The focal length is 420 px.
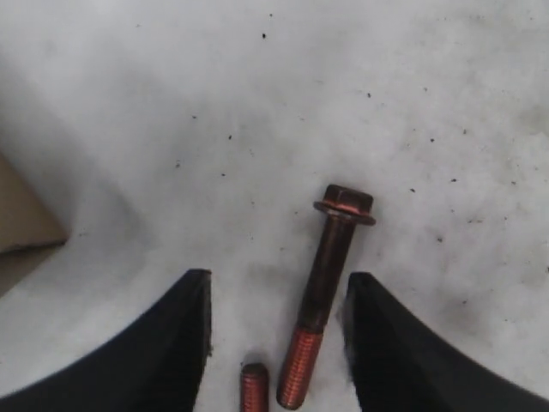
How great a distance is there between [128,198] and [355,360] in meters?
0.088

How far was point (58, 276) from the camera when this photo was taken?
14.2 centimetres

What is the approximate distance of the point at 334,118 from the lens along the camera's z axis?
145 millimetres

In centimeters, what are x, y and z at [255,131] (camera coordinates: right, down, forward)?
(-0.7, -1.9, 14.4)

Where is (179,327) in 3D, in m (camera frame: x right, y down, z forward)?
(-0.020, 0.030, 0.090)

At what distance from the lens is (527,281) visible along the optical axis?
0.488ft

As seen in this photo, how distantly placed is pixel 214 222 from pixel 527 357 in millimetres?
118

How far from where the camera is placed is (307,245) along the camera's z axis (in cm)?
14.6

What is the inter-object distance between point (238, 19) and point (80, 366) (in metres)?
0.115

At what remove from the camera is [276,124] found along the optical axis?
145mm

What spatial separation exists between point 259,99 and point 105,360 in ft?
0.315

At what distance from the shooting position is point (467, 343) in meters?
0.148

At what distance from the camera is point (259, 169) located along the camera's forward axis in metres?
0.145

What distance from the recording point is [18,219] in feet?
0.404

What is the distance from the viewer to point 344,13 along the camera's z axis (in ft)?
0.476

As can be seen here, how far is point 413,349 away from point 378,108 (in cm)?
8.9

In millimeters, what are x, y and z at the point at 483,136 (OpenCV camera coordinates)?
(72, -18, 148)

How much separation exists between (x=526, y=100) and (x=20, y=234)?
0.166 m
